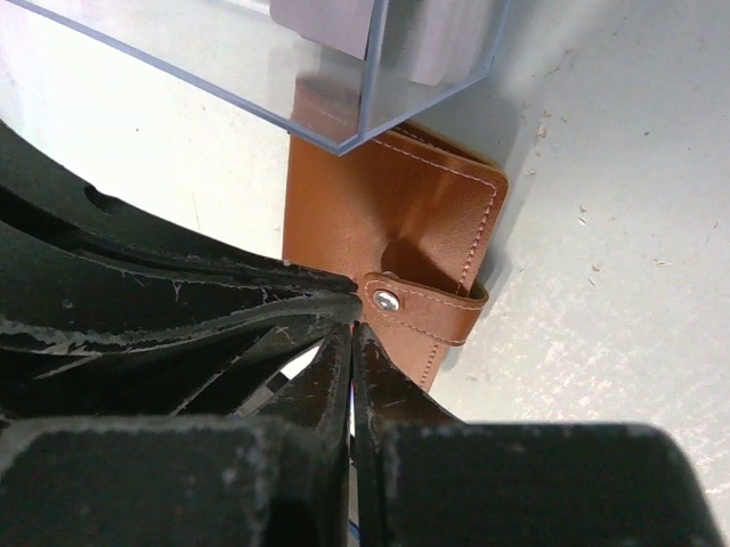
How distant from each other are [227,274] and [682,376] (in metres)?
0.13

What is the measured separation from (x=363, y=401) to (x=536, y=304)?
92mm

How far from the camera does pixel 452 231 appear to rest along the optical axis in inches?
6.08

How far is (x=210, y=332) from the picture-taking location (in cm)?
10.4

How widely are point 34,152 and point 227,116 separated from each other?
12.1cm

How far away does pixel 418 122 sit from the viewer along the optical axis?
0.505 feet

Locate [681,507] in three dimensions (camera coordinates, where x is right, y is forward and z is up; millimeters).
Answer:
(20, 32, -15)

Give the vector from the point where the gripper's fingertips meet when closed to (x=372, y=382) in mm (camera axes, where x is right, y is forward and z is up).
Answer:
(5, -53, -4)

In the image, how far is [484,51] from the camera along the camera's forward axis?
0.12 meters

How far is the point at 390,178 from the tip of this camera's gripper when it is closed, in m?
0.05

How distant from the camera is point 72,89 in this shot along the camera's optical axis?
26.8 centimetres

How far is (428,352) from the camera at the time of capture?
18.4 centimetres

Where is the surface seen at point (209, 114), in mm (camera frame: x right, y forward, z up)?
(-67, 209, 69)

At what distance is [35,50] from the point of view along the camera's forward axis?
273 mm

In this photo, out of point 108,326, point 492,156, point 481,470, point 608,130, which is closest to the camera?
point 481,470

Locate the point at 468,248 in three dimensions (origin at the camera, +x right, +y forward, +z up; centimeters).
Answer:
(3.2, 15.4, 0.8)

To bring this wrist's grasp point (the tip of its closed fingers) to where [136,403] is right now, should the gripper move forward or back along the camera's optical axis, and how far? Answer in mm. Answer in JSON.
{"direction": "back", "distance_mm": 42}

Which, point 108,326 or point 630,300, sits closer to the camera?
point 108,326

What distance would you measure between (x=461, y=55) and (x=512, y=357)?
10.4cm

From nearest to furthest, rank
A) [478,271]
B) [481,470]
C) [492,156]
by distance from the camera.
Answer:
[481,470] → [492,156] → [478,271]

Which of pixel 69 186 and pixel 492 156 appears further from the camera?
pixel 492 156

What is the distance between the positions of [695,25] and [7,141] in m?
0.14

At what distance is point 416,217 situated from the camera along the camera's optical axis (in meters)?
0.16

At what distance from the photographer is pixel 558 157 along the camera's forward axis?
0.13m

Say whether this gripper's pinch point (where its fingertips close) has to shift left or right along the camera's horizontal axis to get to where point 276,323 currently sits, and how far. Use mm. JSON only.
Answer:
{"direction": "left", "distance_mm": 19}

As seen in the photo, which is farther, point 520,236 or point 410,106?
point 520,236

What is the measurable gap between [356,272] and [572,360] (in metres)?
0.08
